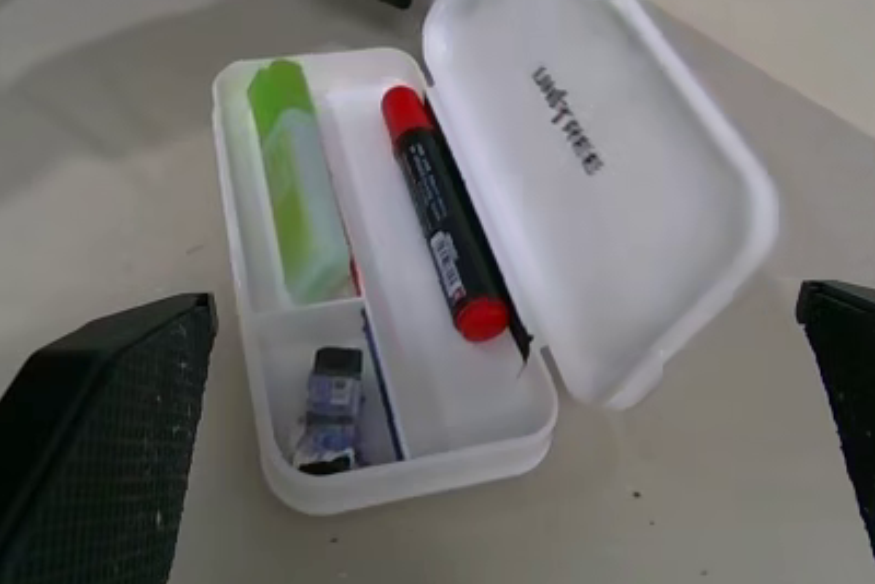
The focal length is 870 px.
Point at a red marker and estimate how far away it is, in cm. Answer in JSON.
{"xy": [447, 213], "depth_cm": 29.4}
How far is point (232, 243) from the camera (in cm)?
27.1
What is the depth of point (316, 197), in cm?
27.9
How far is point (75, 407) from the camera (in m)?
0.068
